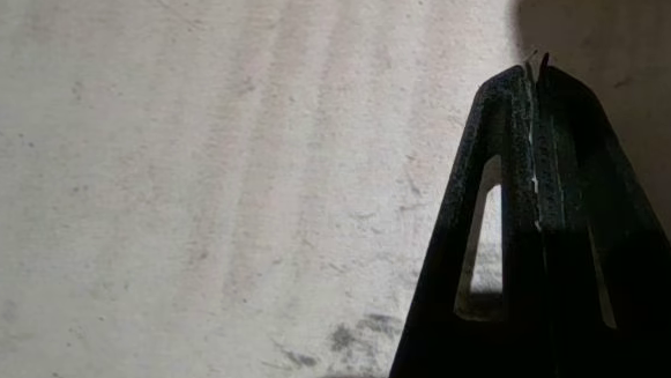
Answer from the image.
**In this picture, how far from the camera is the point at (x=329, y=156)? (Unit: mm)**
144

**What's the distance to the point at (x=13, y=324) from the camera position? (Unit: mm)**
150

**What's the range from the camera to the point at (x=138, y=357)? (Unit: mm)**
142

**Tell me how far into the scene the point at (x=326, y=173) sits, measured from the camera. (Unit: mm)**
143

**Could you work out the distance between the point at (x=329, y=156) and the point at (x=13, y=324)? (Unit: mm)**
64

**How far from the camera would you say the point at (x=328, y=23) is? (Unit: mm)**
151

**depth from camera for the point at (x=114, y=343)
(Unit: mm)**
144

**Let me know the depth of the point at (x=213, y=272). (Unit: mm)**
143

